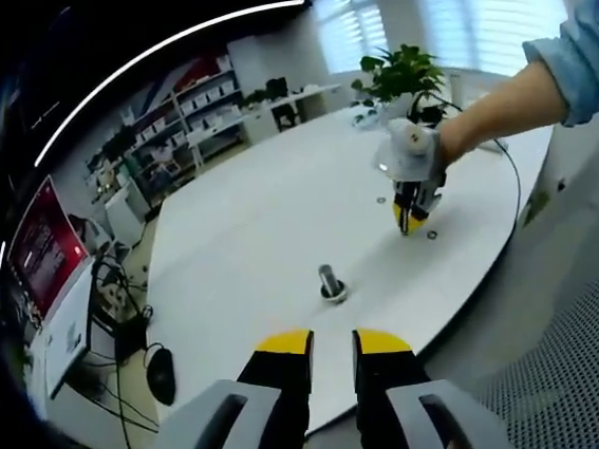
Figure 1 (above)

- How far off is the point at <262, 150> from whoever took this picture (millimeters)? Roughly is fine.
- 1060 millimeters
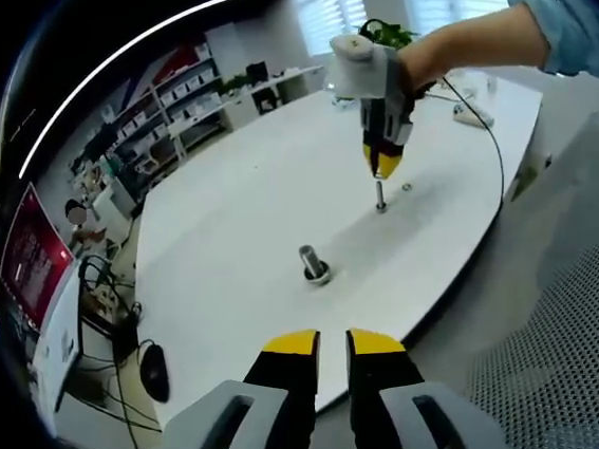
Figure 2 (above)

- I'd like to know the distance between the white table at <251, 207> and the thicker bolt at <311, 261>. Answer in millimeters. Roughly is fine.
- 279 millimeters
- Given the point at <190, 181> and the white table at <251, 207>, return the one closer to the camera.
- the white table at <251, 207>
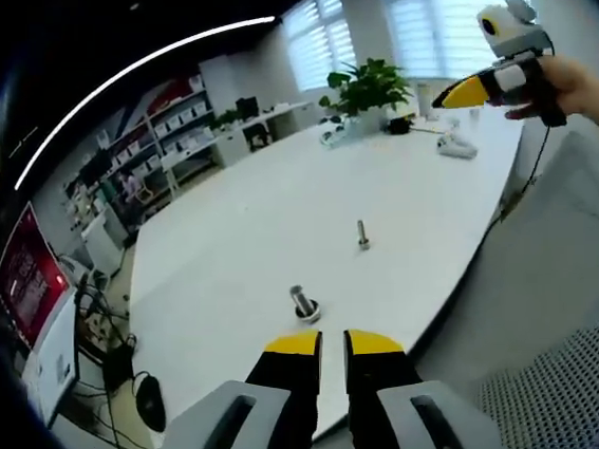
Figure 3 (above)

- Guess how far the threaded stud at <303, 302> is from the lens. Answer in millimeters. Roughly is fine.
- 302 millimeters
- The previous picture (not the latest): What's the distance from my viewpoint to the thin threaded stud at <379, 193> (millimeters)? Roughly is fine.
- 365 millimeters
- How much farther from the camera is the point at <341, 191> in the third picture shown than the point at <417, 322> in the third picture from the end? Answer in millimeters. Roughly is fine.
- 355 millimeters
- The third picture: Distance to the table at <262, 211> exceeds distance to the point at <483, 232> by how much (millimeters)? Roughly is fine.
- 323 millimeters
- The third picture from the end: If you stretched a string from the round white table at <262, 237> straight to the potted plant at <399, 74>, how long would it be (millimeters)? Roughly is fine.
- 868 millimeters
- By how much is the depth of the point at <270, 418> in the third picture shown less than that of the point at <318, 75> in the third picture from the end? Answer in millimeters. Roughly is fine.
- 4023 millimeters
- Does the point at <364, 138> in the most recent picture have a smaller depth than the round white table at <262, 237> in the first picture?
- no
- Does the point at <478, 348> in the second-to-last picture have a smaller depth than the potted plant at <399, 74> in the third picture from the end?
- yes
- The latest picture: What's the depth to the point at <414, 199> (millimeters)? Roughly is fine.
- 478 millimeters
